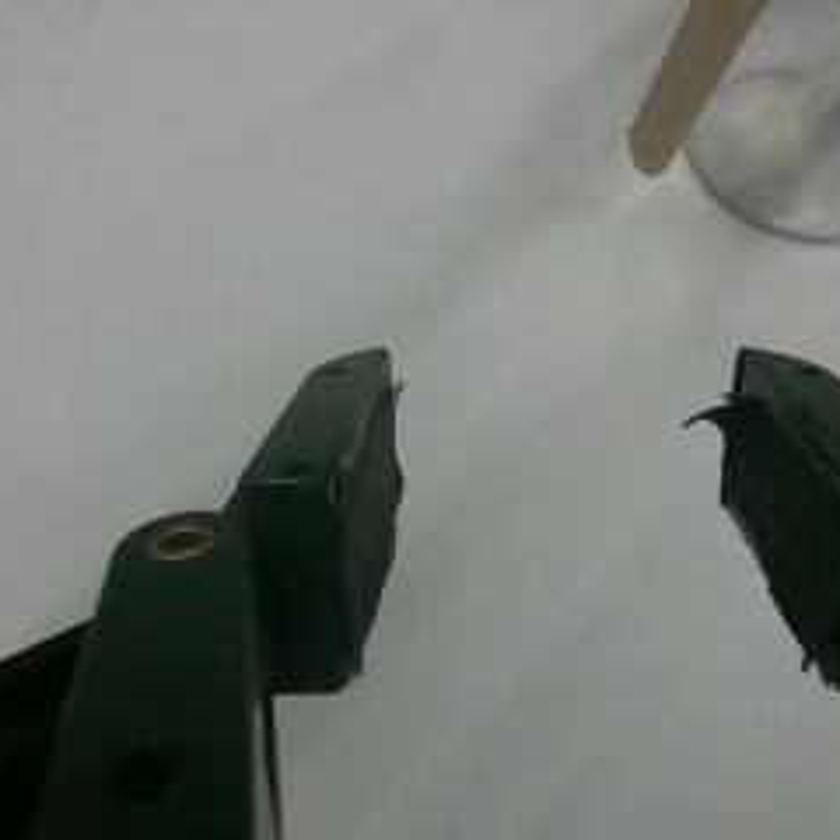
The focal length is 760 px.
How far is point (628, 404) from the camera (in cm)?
21.2
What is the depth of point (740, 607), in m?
0.19
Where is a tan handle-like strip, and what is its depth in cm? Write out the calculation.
Pixel: (705, 61)
Edge pixels: (664, 63), (712, 91)
Size in pixels = sqrt((712 - 664)**2 + (91 - 63)**2) = 56 px
True size ~ 1.5 cm
Depth = focal length * true size / size in pixels = 760 * 1.5 / 56 = 20.4 cm
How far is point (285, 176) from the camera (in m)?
0.22
